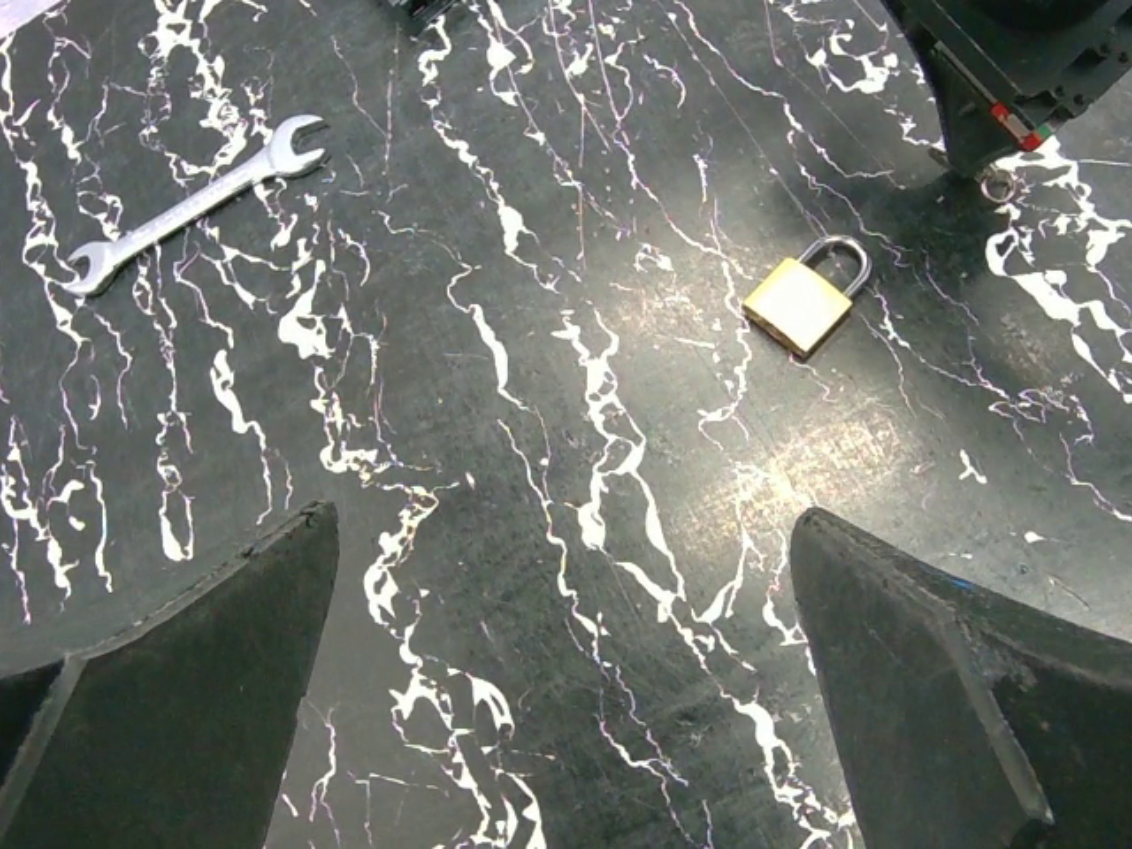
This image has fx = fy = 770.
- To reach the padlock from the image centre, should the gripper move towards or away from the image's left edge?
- Away from.
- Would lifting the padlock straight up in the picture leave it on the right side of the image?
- Yes.
